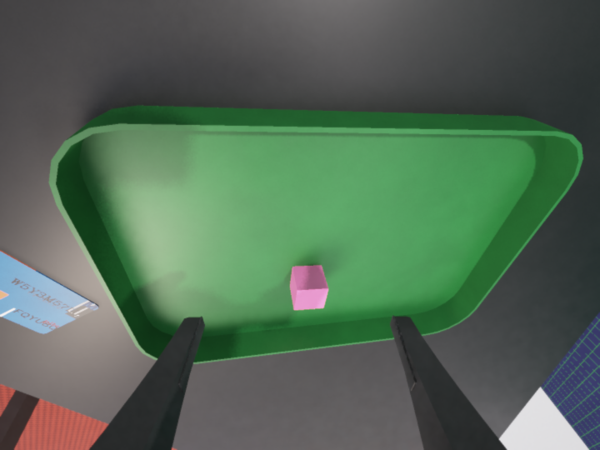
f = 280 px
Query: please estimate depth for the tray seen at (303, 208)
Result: 6.8 inches
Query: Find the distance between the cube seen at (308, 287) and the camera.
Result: 7.4 inches
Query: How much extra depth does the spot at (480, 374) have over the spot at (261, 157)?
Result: 11.0 inches
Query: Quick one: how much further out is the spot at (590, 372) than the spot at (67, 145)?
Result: 21.9 inches
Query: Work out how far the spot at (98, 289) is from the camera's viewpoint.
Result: 7.5 inches
